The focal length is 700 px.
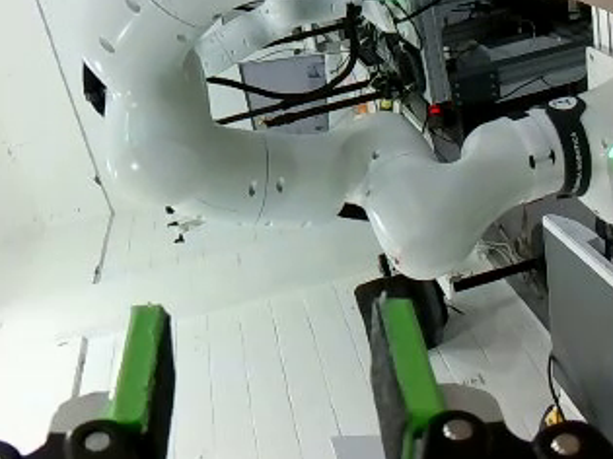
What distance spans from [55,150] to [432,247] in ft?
15.28

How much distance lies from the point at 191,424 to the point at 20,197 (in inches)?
112.53

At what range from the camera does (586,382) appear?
1124mm

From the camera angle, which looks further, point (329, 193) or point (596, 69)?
point (596, 69)

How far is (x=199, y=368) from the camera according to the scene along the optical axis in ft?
10.84

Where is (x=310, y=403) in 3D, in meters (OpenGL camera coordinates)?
(0.024, -0.746, -2.954)

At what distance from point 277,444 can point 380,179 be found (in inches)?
87.78

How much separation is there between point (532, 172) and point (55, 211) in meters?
4.82

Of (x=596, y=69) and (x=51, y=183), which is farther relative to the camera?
(x=51, y=183)

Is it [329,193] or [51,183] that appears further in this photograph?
[51,183]

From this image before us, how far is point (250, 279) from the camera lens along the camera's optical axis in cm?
392.1

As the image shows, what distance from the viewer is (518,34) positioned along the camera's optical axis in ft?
7.41

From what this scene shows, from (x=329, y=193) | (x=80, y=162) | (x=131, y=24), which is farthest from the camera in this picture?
(x=80, y=162)

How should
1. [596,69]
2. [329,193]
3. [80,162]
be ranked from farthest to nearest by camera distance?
[80,162] → [596,69] → [329,193]

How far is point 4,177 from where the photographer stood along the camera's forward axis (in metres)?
4.93

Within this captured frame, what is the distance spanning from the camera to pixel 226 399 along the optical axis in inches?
120.90

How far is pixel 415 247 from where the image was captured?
771 mm

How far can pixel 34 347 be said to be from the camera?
3.65 m

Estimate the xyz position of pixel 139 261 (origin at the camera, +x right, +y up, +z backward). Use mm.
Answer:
(-1043, -211, -4326)

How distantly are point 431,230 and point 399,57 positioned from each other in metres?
1.34

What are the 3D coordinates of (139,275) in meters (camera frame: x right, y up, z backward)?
(-1.003, -0.286, -4.164)

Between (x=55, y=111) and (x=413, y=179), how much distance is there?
180.44 inches

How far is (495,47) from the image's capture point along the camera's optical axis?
2189 mm
